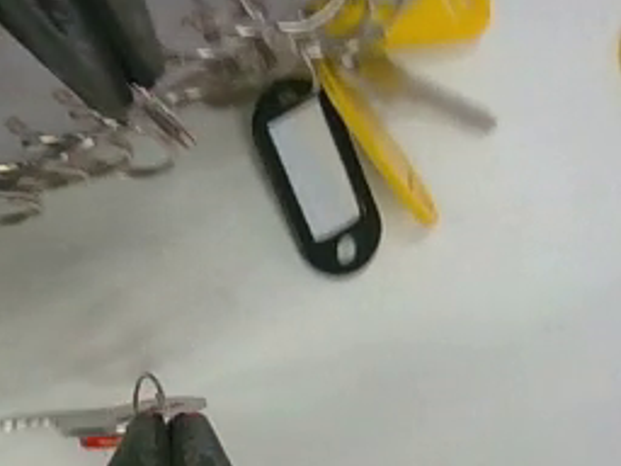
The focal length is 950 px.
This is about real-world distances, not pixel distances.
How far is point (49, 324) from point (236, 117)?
6.4 centimetres

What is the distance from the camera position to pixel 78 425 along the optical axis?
19.9 centimetres

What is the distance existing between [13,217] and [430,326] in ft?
0.340

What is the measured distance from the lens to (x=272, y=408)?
0.713 feet

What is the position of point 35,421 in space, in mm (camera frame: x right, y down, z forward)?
(-59, 40, 195)

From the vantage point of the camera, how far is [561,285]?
0.828 feet

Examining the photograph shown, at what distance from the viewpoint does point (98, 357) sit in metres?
0.203

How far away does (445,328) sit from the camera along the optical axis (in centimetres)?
23.8

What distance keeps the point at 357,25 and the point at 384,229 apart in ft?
0.165

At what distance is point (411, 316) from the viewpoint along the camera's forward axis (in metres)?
0.234

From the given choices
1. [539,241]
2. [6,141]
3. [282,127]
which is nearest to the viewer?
[6,141]

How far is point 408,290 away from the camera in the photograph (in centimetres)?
23.5

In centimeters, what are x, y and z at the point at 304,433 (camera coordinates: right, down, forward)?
(-0.2, 4.7, 22.0)

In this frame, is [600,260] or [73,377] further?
[600,260]

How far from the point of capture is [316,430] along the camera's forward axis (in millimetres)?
221

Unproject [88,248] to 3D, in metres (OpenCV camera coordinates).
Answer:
(-0.049, 0.003, 0.204)

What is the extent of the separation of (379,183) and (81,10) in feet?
0.392

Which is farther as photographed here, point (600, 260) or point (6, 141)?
point (600, 260)

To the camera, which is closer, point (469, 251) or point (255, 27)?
point (255, 27)

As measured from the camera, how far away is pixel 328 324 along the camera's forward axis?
22.5 centimetres

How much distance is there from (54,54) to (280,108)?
9.8 cm

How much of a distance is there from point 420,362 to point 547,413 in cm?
3.8

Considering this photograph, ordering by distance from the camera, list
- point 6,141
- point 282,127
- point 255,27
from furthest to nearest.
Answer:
1. point 282,127
2. point 255,27
3. point 6,141
